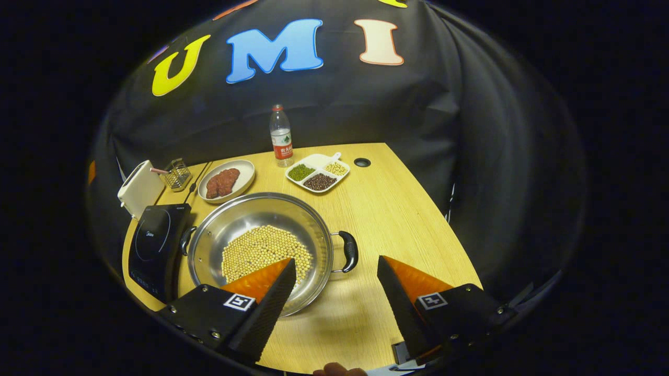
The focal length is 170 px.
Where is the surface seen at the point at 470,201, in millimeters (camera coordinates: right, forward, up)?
(518, 488, -42)

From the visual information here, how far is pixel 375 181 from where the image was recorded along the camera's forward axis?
1.462 feet

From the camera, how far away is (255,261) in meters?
0.258

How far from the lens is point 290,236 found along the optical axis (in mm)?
301

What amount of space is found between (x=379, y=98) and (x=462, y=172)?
0.458m

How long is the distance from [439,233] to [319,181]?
0.324 m

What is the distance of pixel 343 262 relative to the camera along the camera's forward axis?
10.63 inches

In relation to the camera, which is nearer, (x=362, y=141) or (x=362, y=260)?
(x=362, y=260)

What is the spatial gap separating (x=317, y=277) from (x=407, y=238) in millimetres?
191

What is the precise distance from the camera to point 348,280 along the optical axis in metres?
0.242

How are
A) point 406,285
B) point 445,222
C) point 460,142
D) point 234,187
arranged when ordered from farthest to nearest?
point 460,142 → point 234,187 → point 445,222 → point 406,285

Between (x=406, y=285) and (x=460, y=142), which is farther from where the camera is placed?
(x=460, y=142)

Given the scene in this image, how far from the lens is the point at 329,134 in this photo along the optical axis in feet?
1.960

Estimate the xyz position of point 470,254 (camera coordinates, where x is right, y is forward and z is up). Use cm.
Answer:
(54.0, 46.4, -28.4)

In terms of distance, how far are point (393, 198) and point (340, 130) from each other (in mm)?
364

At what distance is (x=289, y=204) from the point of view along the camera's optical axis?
0.996ft

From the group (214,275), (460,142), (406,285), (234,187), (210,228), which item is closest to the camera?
(406,285)

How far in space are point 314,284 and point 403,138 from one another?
26.21 inches

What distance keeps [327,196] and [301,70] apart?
473 mm

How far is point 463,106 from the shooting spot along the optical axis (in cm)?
41.8

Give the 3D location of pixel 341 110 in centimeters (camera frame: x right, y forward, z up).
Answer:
(2.3, 53.2, 33.0)

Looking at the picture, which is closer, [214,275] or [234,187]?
[214,275]

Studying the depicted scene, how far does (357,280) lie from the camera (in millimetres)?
241
